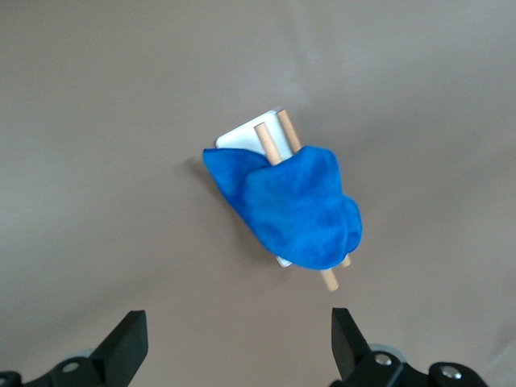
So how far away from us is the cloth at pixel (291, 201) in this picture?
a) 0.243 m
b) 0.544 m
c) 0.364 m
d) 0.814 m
c

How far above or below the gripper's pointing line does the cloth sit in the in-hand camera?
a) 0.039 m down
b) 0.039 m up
b

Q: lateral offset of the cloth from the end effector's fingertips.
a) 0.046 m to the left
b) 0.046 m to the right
b

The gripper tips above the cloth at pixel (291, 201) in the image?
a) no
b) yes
a

